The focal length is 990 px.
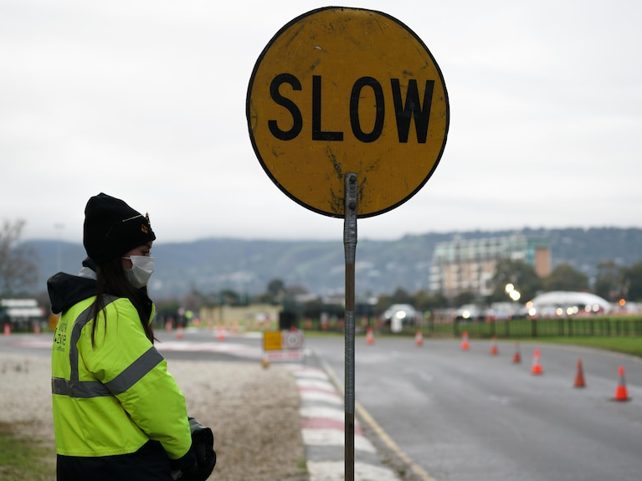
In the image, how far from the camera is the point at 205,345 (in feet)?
139

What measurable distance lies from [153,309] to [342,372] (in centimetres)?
2290

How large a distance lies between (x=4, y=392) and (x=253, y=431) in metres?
7.45

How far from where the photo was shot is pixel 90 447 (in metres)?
3.50

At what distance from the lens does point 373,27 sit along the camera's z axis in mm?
4136

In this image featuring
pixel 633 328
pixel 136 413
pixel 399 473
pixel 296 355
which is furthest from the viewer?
pixel 633 328

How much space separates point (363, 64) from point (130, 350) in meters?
1.57

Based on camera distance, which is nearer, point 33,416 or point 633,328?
point 33,416

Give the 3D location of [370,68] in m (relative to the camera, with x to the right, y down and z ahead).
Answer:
(0.21, -0.72, 4.13)

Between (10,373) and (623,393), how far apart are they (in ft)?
47.9

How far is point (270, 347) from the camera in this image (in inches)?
1007

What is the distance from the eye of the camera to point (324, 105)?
4078 mm

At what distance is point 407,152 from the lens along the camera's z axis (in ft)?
13.5

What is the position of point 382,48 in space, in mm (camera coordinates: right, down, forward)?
(257, -805, 4136)

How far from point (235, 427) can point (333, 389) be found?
6.69 meters

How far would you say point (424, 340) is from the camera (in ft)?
152

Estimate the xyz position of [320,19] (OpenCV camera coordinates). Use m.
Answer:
(0.00, -0.92, 4.12)

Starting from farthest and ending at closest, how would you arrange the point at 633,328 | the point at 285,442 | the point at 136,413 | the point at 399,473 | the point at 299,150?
the point at 633,328 → the point at 285,442 → the point at 399,473 → the point at 299,150 → the point at 136,413

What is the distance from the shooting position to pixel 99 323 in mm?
3474

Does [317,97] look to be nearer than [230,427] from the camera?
Yes

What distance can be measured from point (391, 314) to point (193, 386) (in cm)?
5250

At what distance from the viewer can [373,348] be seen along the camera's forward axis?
37618 millimetres

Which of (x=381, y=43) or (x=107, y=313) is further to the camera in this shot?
(x=381, y=43)
